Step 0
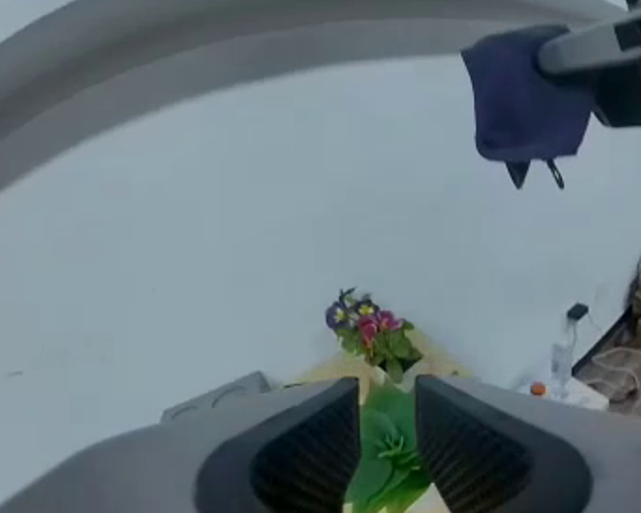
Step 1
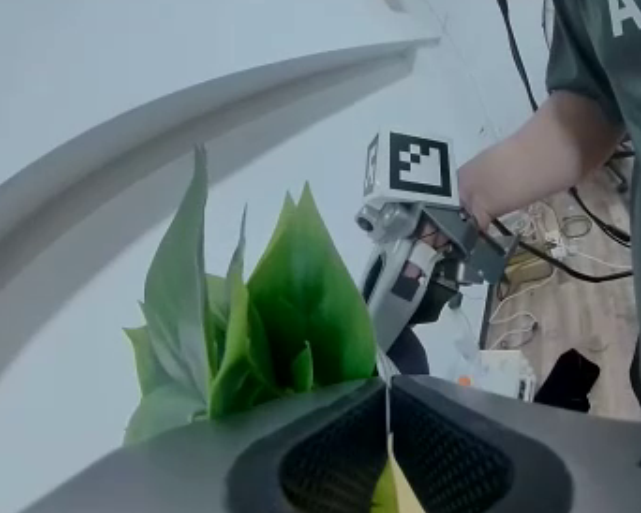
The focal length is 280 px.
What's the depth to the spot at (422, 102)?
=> About 142.1 centimeters.
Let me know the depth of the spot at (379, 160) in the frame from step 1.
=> About 20.8 centimeters.
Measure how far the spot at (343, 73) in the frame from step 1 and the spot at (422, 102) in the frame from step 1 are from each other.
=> approx 65.5 centimeters
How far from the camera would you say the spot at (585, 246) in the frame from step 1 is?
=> About 119.8 centimeters from the camera.
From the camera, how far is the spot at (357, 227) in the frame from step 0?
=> About 56.8 centimeters.
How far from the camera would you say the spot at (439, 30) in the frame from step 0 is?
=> The depth is 49.2 centimeters.
